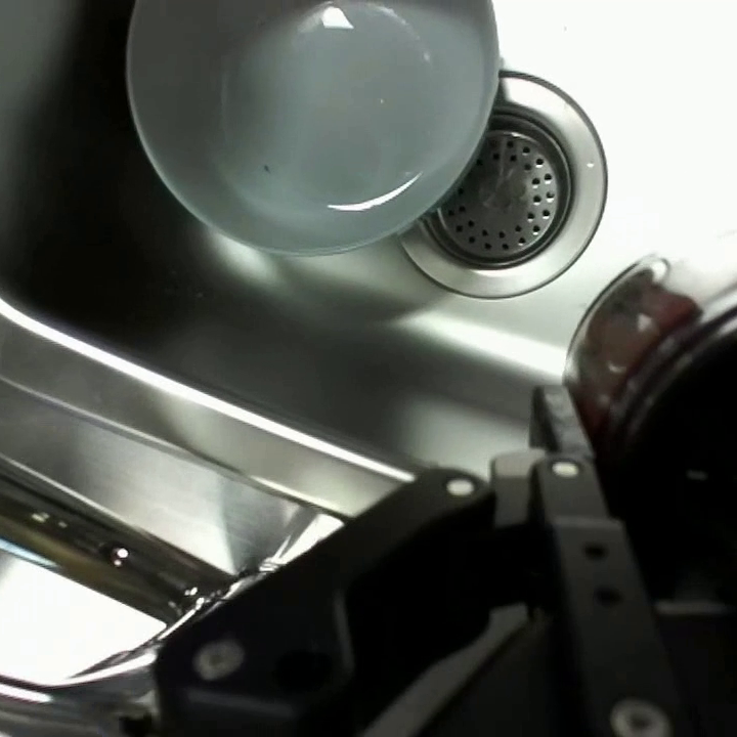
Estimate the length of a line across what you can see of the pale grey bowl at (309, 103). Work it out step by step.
Actual span ~ 16.9 cm
Edges: (137, 127), (484, 127)
Span in pixels = 484 - 137 = 347 px
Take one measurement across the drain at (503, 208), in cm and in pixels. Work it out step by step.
Actual span ~ 7.8 cm
Edges: (470, 262), (550, 135)
Span in pixels = sqrt((550 - 470)**2 + (262 - 135)**2) = 150 px
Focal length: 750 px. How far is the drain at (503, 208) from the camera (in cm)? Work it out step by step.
Distance from the camera = focal length * actual span / span in pixels = 750 * 7.8 / 150 = 39.0 cm
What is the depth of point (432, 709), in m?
0.087
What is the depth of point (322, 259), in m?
0.419
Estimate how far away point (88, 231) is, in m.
0.378
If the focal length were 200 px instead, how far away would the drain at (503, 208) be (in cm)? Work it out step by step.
Distance from the camera = focal length * actual span / span in pixels = 200 * 7.8 / 150 = 10.4 cm
